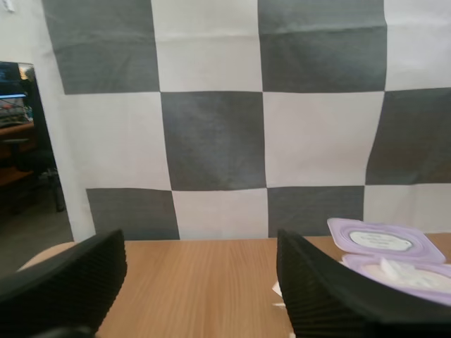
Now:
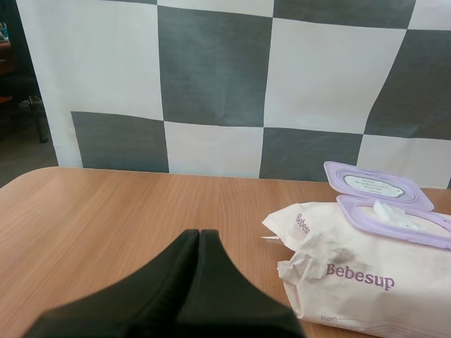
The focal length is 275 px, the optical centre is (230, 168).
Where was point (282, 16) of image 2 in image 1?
[271, 90]
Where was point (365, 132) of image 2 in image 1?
[366, 183]
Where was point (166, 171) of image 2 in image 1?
[177, 238]
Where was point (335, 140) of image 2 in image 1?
[338, 193]
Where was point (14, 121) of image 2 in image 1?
[33, 193]
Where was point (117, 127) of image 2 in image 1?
[128, 200]
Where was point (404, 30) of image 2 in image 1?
[382, 92]
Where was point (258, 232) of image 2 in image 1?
[271, 298]
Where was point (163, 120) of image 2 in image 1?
[170, 190]
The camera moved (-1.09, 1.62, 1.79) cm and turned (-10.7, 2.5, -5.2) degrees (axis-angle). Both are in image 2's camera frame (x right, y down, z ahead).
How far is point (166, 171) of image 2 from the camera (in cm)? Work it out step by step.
In image 1: (177, 238)
Lens distortion: small
Corrected for the turn = (177, 238) rotated by (10.7, -2.5, 5.2) degrees = (162, 180)
Disparity in y = 180 - 171 = 9 px, too small to triangulate
Estimated depth ≈ 45.6 cm
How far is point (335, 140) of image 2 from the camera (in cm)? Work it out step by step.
In image 1: (338, 193)
Lens distortion: small
Corrected for the turn = (338, 193) rotated by (10.7, -2.5, 5.2) degrees = (324, 151)
Disparity in x = 324 - 335 = -11 px
Pixels from centre = 324 - 230 = 94 px
Depth = (focal length * move right - pixels from centre * move ahead) / disparity = (275 * (-1.09) - 94 * 1.79) / (-11) = (-299.75 - 168.26) / (-11) = -468.01 / (-11) = 42.5 cm
